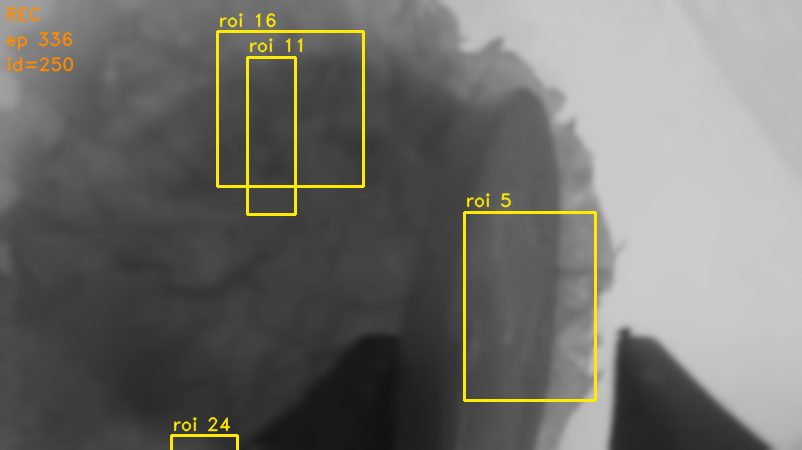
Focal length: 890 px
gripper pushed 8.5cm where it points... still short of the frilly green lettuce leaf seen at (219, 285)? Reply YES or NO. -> NO.
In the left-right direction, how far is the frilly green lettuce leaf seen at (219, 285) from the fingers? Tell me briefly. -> About 5.2cm left, I think.
